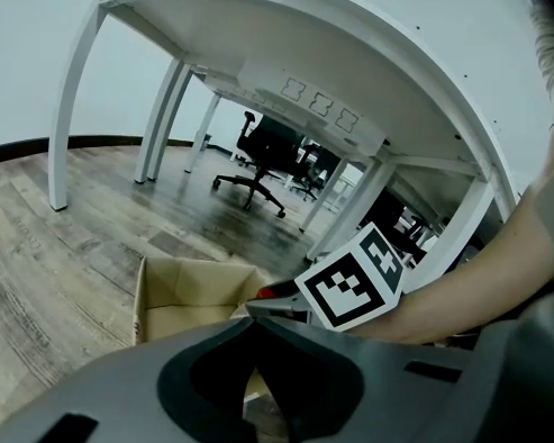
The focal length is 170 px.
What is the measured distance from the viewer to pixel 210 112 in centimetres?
117.6

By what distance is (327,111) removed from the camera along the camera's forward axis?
585 mm

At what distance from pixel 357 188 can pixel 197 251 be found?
86.0 centimetres

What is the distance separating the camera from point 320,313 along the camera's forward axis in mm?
142

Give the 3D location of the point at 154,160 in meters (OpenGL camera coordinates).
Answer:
(-0.702, 0.377, -0.825)

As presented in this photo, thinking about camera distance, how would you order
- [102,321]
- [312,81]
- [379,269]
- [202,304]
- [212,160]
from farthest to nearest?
[212,160], [312,81], [202,304], [102,321], [379,269]

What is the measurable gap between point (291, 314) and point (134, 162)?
1.415 metres

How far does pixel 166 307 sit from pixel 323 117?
796 mm

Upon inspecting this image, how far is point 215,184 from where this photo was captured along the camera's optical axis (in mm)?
1345

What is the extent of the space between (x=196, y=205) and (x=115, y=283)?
2.128ft

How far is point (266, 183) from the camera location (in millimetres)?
2571

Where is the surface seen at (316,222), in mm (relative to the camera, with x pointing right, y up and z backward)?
(484, -4, -2108)

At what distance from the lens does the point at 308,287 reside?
149 mm

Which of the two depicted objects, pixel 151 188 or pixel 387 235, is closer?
pixel 151 188

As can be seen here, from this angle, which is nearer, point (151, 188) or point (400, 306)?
point (400, 306)

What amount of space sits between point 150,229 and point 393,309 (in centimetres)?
71.9

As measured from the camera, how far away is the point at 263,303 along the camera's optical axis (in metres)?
0.208

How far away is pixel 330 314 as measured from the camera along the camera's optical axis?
0.137m

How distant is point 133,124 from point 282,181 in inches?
102.86

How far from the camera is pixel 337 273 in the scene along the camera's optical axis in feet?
0.448

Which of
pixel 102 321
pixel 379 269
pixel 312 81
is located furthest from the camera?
pixel 312 81

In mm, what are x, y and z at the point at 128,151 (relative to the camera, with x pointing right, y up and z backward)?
(-1234, 638, -1089)

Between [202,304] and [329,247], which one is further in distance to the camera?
[329,247]
